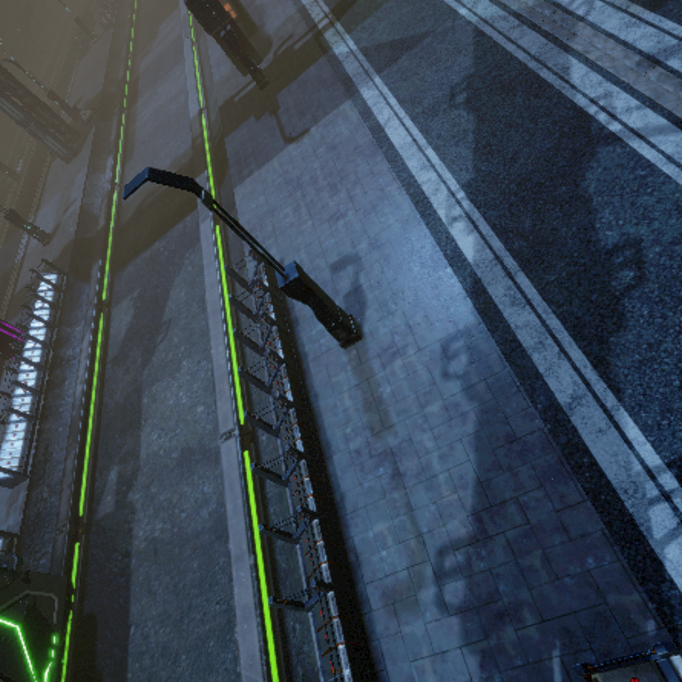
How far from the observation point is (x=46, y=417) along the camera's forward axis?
17329mm

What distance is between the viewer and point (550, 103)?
11.6 m

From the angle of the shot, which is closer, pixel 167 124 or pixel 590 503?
pixel 590 503

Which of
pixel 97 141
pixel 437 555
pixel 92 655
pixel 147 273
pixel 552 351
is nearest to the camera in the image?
pixel 437 555

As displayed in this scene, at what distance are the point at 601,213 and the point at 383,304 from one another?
14.5 feet

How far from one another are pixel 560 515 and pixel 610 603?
1.20m

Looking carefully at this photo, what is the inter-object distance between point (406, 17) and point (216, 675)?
1967 cm

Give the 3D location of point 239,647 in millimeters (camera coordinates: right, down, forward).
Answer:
(-2015, 6021, 9335)

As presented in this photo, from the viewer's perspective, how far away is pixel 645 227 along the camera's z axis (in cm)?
905

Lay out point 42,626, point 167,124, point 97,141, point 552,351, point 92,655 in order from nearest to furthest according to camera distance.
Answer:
point 552,351, point 42,626, point 92,655, point 167,124, point 97,141

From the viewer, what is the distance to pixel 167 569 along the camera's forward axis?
39.8ft

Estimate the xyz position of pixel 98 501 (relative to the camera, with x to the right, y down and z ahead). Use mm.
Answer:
(-7760, 5147, 14840)

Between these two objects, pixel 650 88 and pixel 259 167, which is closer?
pixel 650 88

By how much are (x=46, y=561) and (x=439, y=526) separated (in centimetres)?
1279

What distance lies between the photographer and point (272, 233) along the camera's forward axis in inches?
588

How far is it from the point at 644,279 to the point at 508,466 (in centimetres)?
381

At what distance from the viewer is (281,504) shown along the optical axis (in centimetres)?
1105

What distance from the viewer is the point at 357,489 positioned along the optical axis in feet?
30.6

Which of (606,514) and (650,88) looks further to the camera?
(650,88)

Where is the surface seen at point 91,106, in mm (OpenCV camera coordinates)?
(-19003, -17699, 35767)

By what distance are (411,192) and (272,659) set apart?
1091 cm

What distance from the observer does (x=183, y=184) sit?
7499 mm

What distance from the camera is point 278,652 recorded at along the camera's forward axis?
947 cm
